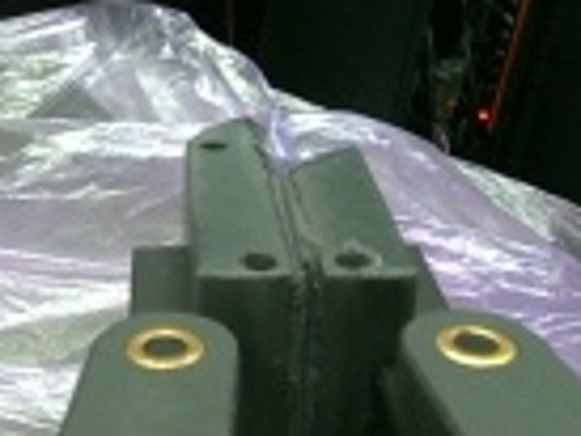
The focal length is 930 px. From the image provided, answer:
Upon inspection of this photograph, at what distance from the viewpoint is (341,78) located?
1.803 meters

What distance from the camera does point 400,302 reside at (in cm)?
8.0

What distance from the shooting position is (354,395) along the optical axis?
8.1 centimetres

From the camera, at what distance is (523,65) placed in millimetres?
2154

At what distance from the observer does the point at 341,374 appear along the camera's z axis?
81mm
